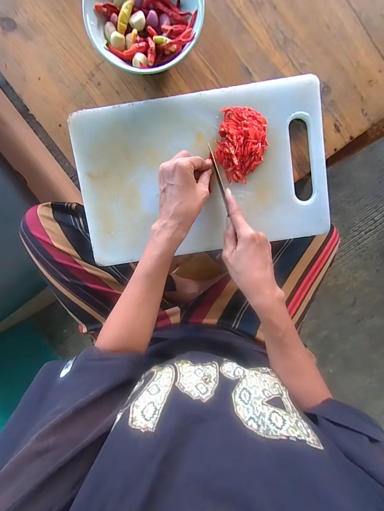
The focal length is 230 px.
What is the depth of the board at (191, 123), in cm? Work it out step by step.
Opposite edges: (80, 192), (324, 152)
Actual size ≈ 39.6 cm
Size in the image = √((324 - 80)² + (192 - 152)²) = 247 px
Depth = focal length × actual size / size in the image = 230 × 39.6 / 247 = 36.9 cm
